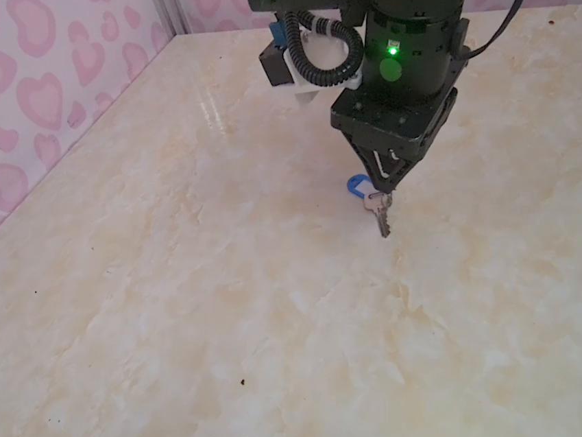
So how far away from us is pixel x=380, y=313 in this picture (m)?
0.350 m

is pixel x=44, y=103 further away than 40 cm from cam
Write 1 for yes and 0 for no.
1

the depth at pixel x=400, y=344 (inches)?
12.9 in

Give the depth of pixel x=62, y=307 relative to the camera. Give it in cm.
43.9 cm

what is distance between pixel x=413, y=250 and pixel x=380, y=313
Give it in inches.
2.5 in

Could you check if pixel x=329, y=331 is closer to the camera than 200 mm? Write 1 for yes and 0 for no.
0

